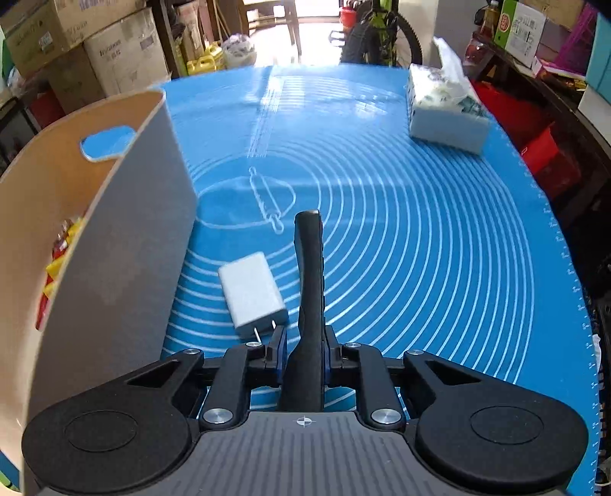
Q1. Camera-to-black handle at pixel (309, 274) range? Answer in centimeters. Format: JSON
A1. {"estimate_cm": 14.8}

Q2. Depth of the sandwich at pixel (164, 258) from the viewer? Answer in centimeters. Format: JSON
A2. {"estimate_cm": null}

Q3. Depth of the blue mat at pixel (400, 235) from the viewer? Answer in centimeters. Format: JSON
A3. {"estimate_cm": 22.1}

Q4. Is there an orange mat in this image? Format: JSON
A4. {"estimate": false}

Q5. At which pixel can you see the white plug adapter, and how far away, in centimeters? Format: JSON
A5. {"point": [254, 293], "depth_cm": 17.7}

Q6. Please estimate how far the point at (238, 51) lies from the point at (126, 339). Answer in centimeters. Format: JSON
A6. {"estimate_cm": 173.1}

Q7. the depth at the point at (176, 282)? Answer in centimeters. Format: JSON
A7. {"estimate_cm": 19.9}

